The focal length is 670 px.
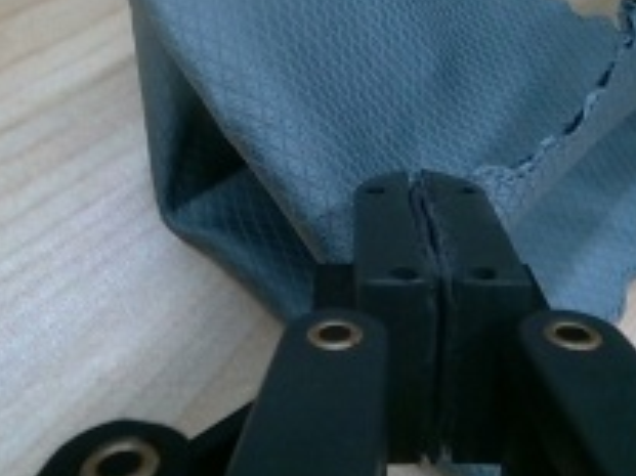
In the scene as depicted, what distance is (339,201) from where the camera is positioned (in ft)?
0.338

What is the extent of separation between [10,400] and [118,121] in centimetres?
6.4

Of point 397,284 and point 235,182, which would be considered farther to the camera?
point 235,182

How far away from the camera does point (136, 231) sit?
14.3 cm

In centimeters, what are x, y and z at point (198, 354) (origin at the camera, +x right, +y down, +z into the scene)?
(-2.3, 2.3, 13.4)

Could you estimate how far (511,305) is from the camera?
7.6cm

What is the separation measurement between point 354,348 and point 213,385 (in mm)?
69

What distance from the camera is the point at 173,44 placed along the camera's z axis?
96mm

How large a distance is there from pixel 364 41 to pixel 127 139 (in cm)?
6.4

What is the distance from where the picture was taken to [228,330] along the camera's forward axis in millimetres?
137

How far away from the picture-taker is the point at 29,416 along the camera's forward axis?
0.126m

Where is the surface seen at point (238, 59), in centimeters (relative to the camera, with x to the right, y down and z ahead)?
(-1.2, -2.6, 9.7)

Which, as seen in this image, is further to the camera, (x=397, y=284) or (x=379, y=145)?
(x=379, y=145)

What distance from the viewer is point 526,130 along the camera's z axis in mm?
131

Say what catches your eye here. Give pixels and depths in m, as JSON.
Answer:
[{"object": "grey cloth", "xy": [373, 53], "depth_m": 0.118}]

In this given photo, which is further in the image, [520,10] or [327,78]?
[520,10]

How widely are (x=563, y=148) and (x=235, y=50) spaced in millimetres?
57

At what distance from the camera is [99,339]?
0.436 feet
